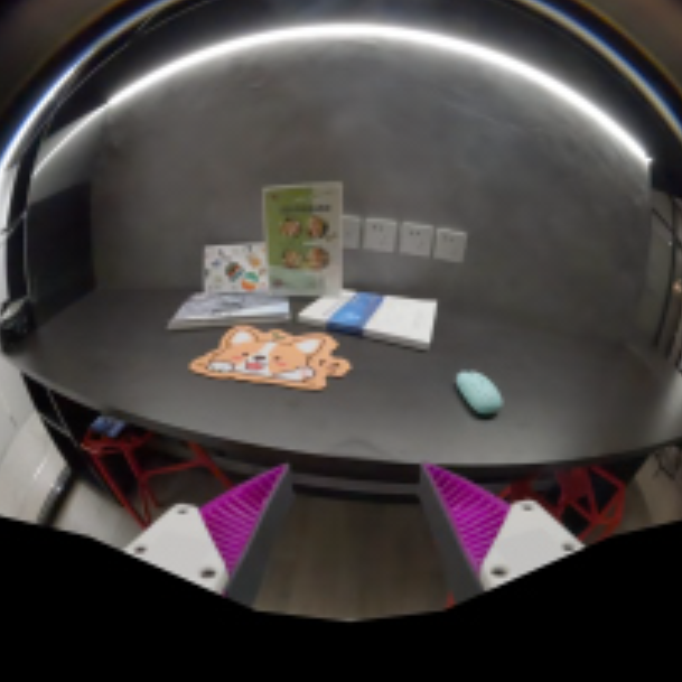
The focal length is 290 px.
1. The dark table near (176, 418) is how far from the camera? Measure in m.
0.367 meters
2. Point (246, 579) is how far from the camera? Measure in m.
0.068 meters
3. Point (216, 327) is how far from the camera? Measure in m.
0.636 meters
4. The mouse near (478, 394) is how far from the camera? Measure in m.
0.420 meters
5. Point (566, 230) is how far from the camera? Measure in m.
0.685 meters
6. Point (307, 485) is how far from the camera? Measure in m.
1.317 meters
